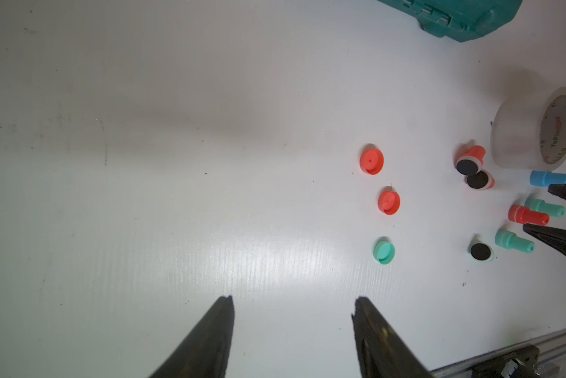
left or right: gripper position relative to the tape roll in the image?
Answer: left
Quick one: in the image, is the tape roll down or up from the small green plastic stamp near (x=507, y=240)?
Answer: up
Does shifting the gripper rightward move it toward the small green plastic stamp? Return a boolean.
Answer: True
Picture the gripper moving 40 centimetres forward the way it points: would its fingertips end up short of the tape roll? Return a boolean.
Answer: False
